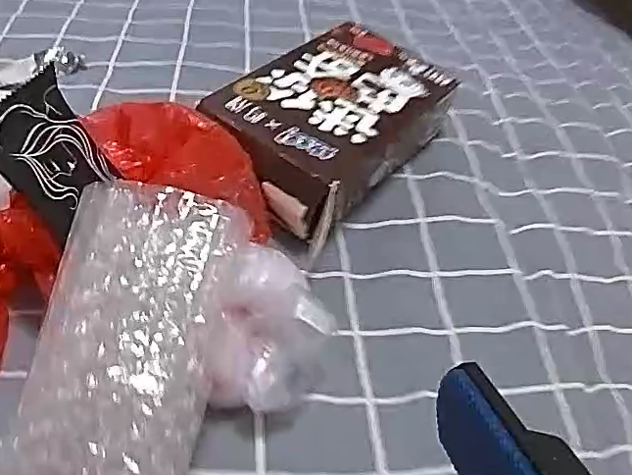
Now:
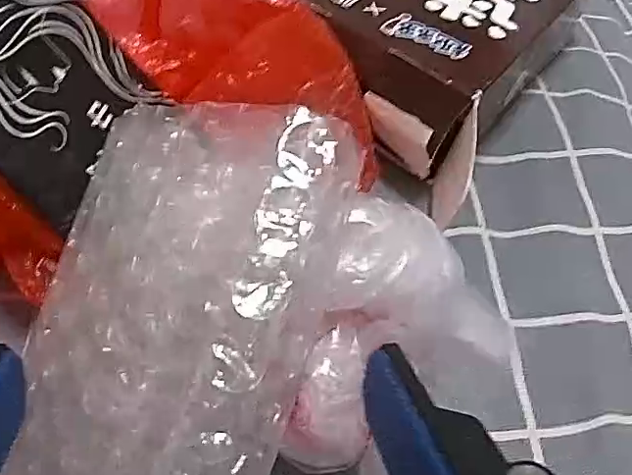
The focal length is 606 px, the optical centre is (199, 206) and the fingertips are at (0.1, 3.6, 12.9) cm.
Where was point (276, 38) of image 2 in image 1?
[201, 149]
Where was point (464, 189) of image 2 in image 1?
[331, 246]
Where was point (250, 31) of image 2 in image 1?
[185, 144]
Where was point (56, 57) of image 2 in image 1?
[68, 155]
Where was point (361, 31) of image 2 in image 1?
[261, 140]
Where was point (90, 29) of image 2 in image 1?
[86, 140]
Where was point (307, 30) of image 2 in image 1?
[221, 145]
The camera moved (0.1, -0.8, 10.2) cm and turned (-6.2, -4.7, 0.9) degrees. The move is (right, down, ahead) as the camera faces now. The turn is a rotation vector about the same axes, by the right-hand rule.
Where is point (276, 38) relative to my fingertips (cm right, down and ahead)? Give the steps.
In image 1: (201, 149)
Lens distortion: too large to triangulate
Estimated depth ≈ 16.8 cm
Right of the camera ≈ 2.2 cm
Down from the camera ≈ -4.8 cm
From the fingertips = (right, down, depth) − fingertips = (2.2, -4.8, 16.8) − (0.1, 3.6, 12.9) = (2.1, -8.4, 3.9) cm
Between the fingers? no
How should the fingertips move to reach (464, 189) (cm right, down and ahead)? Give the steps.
In image 1: (331, 246)
Lens distortion: too large to triangulate
Estimated depth ≈ 18.1 cm
Right of the camera ≈ 8.5 cm
Down from the camera ≈ -0.5 cm
From the fingertips = (right, down, depth) − fingertips = (8.5, -0.5, 18.1) − (0.1, 3.6, 12.9) = (8.4, -4.1, 5.2) cm
Between the fingers? no
